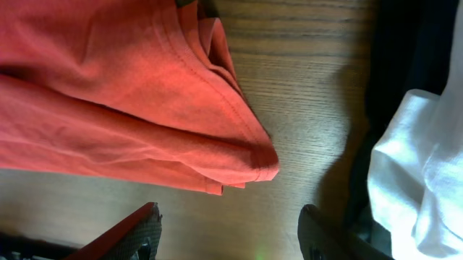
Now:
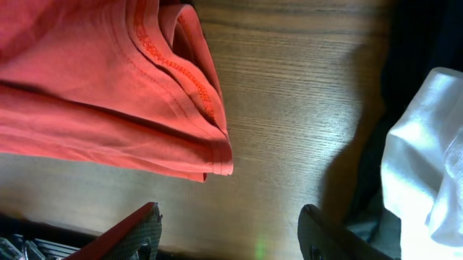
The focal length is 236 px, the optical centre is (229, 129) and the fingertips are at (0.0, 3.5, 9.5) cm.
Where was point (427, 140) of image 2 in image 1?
[408, 156]
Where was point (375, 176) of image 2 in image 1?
[364, 189]
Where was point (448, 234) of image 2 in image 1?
[433, 245]
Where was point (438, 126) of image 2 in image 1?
[416, 143]
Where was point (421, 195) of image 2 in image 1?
[405, 208]
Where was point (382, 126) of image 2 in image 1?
[368, 141]
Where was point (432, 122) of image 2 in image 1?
[410, 139]
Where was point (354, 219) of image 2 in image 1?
[348, 229]
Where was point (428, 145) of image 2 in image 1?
[409, 161]
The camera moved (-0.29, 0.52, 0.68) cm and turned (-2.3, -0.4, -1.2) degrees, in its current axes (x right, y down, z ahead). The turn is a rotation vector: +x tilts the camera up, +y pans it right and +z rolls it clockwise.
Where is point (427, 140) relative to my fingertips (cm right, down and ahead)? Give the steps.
Same point in image 1: (408, 156)
Lens distortion: small
Corrected for the turn = (408, 156) rotated by (2.3, 0.4, 1.2) degrees = (409, 150)
Shift in x = 409 − 427 = -18 px
Pixels from centre = 409 − 229 = 180 px
Depth = (focal length × move right − pixels from centre × move ahead) / shift = (236 × (-0.29) − 180 × 0.68) / (-18) = (-68.44 − 122.4) / (-18) = -190.84 / (-18) = 10.6 cm
Right of the camera ≈ 9.1 cm
Down from the camera ≈ 0.5 cm
From the fingertips = (right, down, depth) − fingertips = (9.1, 0.5, 10.6) − (0.0, 3.5, 9.5) = (9.1, -3.0, 1.1) cm
Between the fingers? no
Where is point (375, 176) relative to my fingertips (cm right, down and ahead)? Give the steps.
Same point in image 1: (364, 189)
Lens distortion: small, but the parallax is too slight for a reliable depth
Depth by eye ≈ 14.9 cm
Right of the camera ≈ 9.4 cm
Down from the camera ≈ 3.0 cm
From the fingertips = (right, down, depth) − fingertips = (9.4, 3.0, 14.9) − (0.0, 3.5, 9.5) = (9.4, -0.5, 5.4) cm
Between the fingers? no
